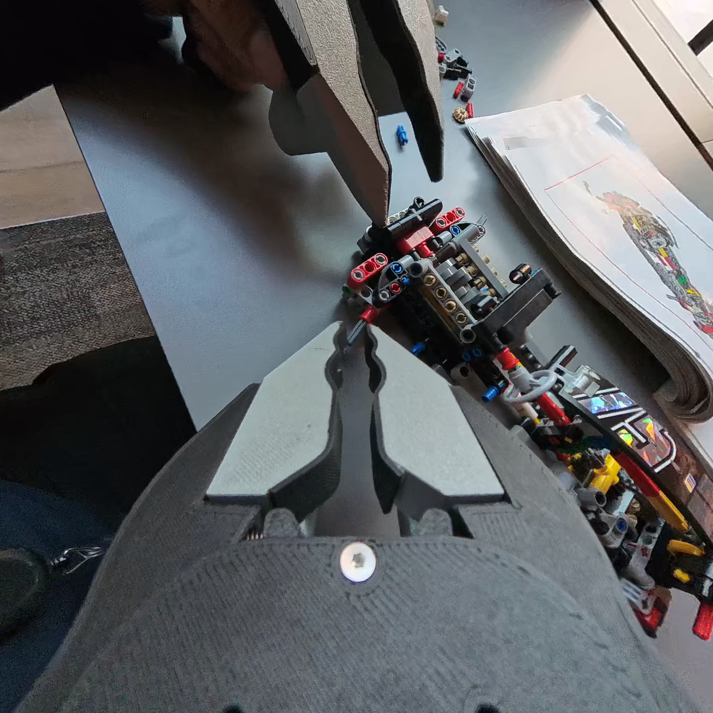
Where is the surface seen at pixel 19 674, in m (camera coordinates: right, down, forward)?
(-0.125, 0.118, 0.111)

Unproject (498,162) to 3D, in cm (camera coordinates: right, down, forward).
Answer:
(10.9, -15.0, 23.1)

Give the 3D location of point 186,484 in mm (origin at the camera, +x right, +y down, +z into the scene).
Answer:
(-37, 28, 66)

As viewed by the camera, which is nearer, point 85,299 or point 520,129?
point 520,129

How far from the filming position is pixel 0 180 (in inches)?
30.52

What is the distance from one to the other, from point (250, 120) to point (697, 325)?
0.33 meters

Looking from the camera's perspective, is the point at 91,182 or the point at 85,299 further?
the point at 91,182

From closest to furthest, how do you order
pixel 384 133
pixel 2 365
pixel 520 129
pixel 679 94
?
pixel 384 133 → pixel 520 129 → pixel 679 94 → pixel 2 365

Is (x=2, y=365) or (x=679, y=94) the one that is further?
(x=2, y=365)

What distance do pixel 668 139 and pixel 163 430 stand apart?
1.946ft

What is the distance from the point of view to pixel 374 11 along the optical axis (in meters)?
0.13

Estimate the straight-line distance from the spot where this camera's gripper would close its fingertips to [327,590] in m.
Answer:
0.12

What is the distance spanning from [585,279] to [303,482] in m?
0.25

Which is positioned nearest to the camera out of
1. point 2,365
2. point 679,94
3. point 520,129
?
point 520,129

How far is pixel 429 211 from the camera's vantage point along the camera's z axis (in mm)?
159

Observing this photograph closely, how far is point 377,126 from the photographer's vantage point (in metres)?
0.13

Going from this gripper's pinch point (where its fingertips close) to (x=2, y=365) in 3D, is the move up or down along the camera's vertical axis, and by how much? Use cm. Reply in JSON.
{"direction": "down", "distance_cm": 3.4}

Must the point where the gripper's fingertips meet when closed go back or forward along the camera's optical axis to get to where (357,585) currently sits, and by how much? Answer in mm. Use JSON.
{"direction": "back", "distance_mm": 106}

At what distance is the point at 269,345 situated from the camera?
0.15 meters

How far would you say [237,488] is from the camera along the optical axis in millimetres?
65

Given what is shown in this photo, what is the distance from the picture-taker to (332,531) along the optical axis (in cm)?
13.5

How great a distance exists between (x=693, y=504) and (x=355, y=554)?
0.510 feet

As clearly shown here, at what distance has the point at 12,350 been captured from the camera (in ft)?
2.26

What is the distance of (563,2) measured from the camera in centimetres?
35.2

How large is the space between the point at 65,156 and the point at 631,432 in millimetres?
1317

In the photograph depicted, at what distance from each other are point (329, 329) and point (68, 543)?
19.1 cm

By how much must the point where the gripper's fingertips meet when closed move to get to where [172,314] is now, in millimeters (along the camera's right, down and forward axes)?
(-87, -6, -11)
